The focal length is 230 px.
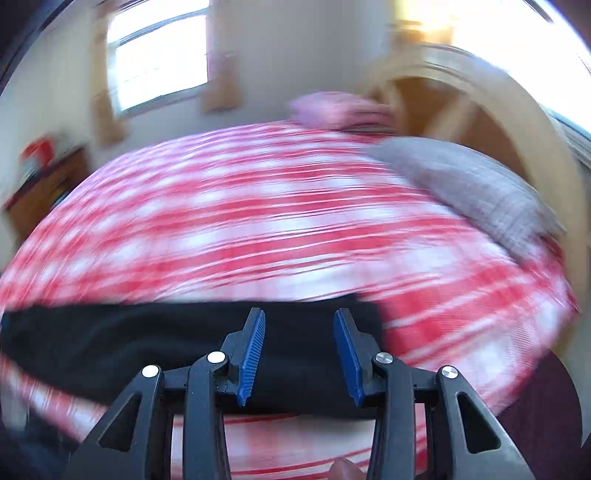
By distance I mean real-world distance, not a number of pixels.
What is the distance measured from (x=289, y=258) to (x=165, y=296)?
0.18 metres

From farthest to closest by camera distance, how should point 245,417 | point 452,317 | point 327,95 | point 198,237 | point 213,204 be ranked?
point 327,95, point 213,204, point 198,237, point 452,317, point 245,417

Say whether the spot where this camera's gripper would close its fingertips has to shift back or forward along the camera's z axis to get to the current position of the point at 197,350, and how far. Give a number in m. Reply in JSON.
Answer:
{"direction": "forward", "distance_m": 0.049}

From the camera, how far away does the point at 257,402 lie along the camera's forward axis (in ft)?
0.48

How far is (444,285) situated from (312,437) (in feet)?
0.72

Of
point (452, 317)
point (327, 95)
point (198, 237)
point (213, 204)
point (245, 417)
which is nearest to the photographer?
point (245, 417)

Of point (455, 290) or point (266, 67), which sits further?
point (266, 67)

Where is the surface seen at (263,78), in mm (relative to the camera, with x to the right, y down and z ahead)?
(-326, -1692, 1675)

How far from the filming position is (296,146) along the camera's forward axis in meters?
0.78

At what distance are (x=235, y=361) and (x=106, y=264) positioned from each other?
0.44 meters

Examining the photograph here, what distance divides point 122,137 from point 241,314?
2.64 meters

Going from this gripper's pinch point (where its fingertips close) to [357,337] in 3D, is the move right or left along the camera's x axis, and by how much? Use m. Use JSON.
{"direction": "right", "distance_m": 0.026}

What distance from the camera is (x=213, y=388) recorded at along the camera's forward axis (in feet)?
0.20

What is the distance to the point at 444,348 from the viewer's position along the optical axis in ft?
0.54

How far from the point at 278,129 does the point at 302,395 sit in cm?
119.2

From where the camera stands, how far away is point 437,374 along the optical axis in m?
0.07

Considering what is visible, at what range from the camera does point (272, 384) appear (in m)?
0.15

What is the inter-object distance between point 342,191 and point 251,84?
6.491ft

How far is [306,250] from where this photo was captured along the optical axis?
1.049 ft

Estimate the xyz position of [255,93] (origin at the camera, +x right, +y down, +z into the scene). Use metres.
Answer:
(-0.413, -1.557, 1.761)

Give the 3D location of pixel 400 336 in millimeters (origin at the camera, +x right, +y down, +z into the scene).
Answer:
(97, 77, 189)

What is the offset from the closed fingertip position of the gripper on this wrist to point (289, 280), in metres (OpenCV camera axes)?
(-0.011, -0.005, 0.142)

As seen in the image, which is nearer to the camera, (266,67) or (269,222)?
(269,222)

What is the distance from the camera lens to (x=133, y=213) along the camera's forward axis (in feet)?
1.54

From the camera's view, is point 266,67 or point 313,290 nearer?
point 313,290

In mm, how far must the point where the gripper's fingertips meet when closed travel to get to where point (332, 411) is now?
84

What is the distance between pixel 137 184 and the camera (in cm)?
63.5
